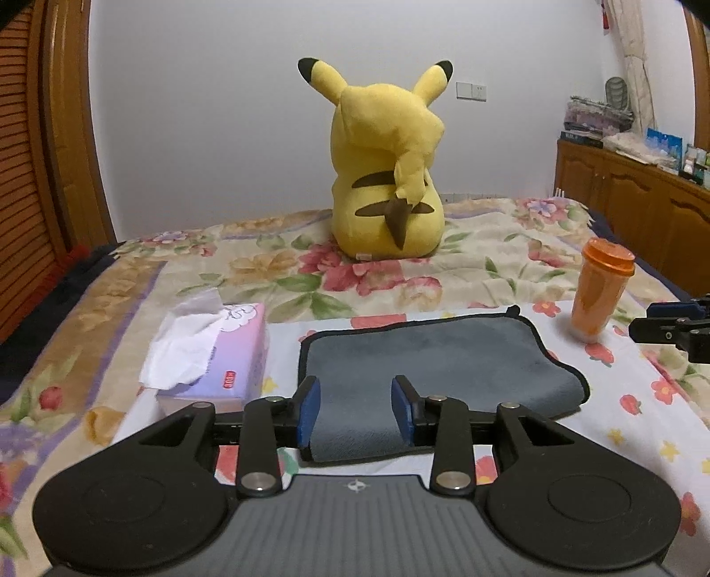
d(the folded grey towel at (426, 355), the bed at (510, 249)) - 465 millimetres
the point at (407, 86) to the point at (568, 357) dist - 1488 millimetres
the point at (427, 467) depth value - 258 millimetres
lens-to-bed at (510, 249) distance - 698 millimetres
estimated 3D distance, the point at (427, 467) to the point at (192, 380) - 223 millimetres
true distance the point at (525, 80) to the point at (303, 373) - 1890 millimetres
